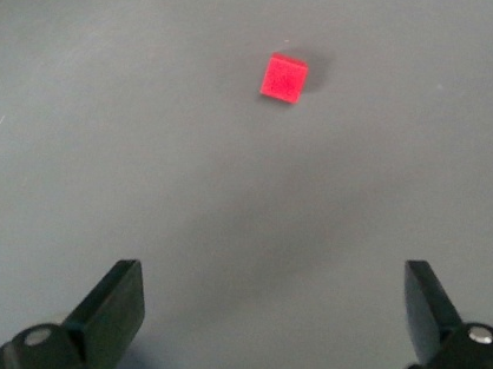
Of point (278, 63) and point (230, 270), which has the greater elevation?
It's point (278, 63).
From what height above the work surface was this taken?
It's 46.0 centimetres up.
